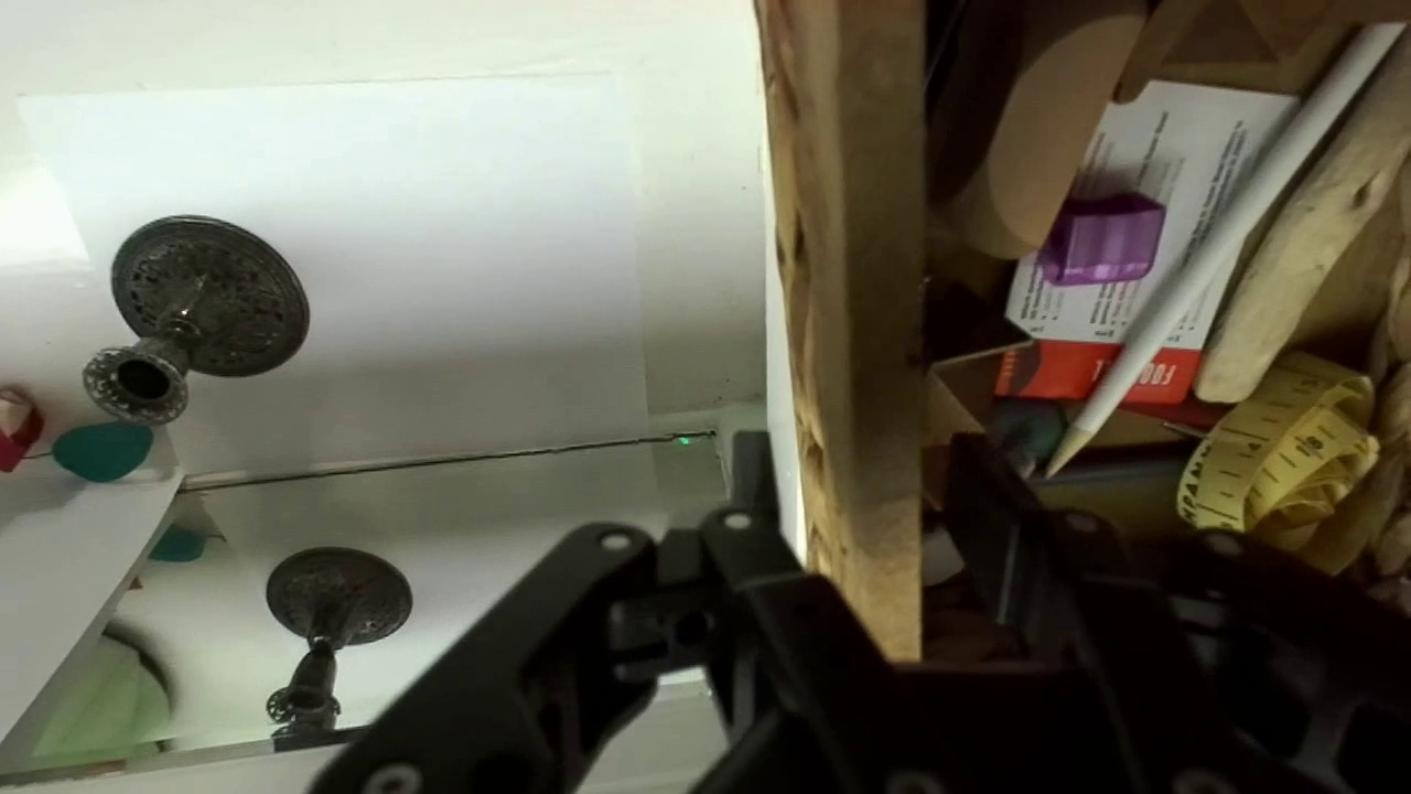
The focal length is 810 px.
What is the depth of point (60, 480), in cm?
47.5
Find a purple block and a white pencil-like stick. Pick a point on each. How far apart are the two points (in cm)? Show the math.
Purple block: at (1108, 239), depth ≈ 19.8 cm
White pencil-like stick: at (1235, 233), depth ≈ 20.9 cm
Difference across the image ≈ 3.8 cm
Depth difference = 20.9 - 19.8 = 1.1 cm
Distance = sqrt(difference across the image^2 + depth difference^2) = sqrt(3.8^2 + 1.1^2) = 4.0 cm
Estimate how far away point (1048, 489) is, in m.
0.260
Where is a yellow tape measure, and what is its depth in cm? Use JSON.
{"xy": [1268, 464], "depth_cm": 23.1}
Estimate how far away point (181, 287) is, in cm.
41.7
